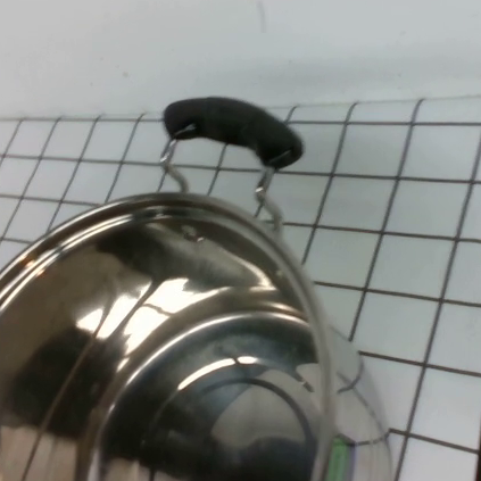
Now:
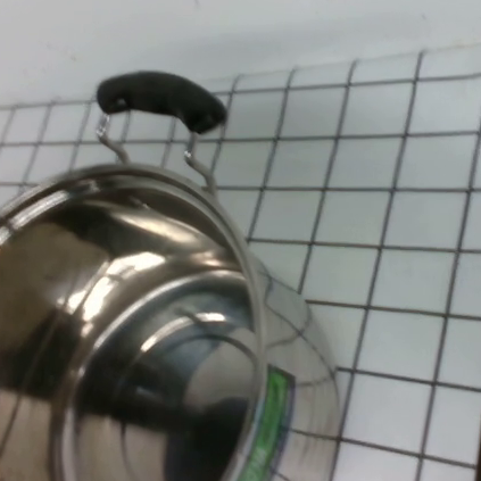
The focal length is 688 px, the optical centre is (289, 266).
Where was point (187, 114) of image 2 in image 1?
[262, 146]
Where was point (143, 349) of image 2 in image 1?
[178, 389]
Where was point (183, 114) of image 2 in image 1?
[258, 146]
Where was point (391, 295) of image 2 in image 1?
[451, 354]
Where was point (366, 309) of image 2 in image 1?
[423, 367]
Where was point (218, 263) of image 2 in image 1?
[268, 303]
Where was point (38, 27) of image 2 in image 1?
[92, 42]
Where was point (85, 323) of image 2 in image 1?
[119, 357]
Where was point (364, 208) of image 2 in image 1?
[424, 257]
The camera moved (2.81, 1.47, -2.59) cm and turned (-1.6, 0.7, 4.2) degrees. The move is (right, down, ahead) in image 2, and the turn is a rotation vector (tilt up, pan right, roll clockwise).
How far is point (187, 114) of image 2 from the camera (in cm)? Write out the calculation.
In image 1: (262, 146)
Lens distortion: small
Without the rotation = (262, 146) rotated by (1.6, -0.7, -4.2) degrees = (244, 129)
Shift in x = 244 − 187 = 57 px
Pixels from centre = 244 − 289 = -45 px
Depth = (focal length × move right − pixels from centre × move ahead) ÷ shift = (688 × 2.81 − (-45) × (-2.59)) ÷ 57 = (1933.28 − 116.55) ÷ 57 = 1816.73 ÷ 57 = 31.9 cm
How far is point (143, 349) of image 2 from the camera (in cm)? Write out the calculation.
In image 1: (178, 389)
Lens distortion: small
Without the rotation = (178, 389) rotated by (1.6, -0.7, -4.2) degrees = (179, 378)
Shift in x = 179 − 143 = 36 px
Pixels from centre = 179 − 289 = -110 px
Depth = (focal length × move right − pixels from centre × move ahead) ÷ shift = (688 × 2.81 − (-110) × (-2.59)) ÷ 36 = (1933.28 − 284.9) ÷ 36 = 1648.38 ÷ 36 = 45.8 cm
